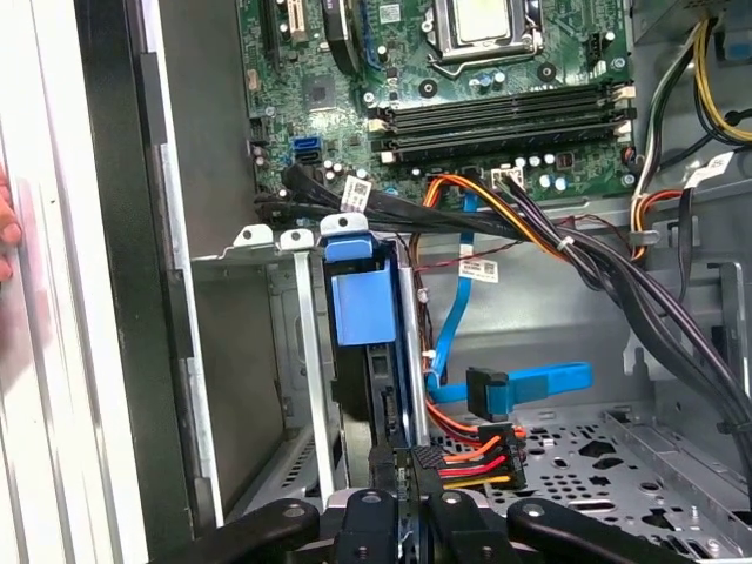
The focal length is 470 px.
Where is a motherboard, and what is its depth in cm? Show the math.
Pixel: (390, 94)
Edge pixels: (248, 99), (631, 99)
Size in the image = 631 − 248 = 383 px
True size ≈ 24.2 cm
Distance from the camera = focal length × true size ÷ size in the image = 470 × 24.2 ÷ 383 = 29.7 cm
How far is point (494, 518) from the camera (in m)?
0.106
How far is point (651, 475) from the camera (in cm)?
23.5
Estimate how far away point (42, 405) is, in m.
0.362
